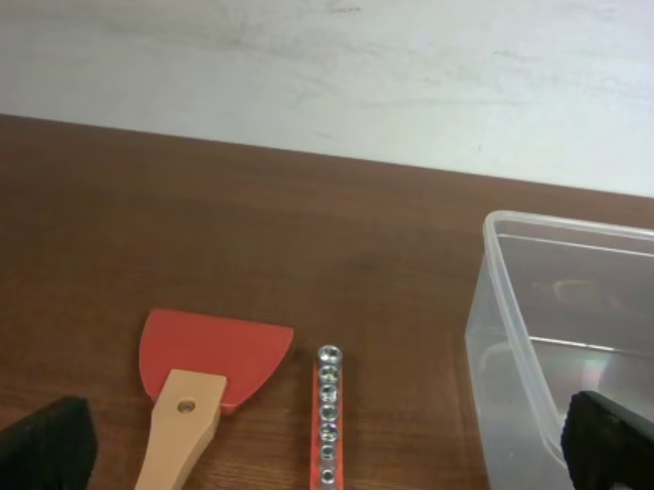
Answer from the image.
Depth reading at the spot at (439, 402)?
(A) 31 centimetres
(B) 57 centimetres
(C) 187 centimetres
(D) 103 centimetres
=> (A) 31 centimetres
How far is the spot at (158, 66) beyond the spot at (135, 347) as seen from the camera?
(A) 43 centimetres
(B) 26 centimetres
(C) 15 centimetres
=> (B) 26 centimetres
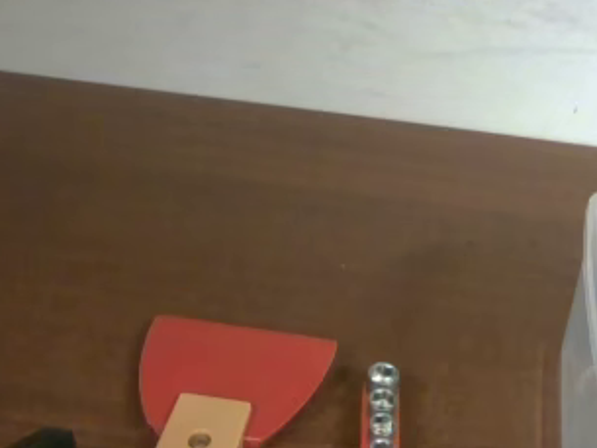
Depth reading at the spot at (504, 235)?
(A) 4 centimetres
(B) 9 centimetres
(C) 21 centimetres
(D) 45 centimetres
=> (D) 45 centimetres
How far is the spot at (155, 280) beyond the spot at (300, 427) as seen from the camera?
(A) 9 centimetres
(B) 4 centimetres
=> (A) 9 centimetres
